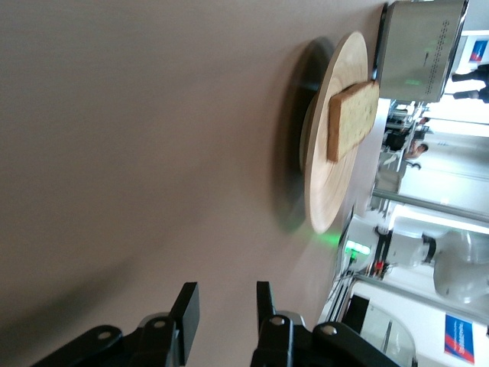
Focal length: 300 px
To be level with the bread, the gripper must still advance 29.9 cm.
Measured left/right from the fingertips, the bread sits 17.3 cm to the right.
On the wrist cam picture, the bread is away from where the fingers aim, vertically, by 15.8 cm up.
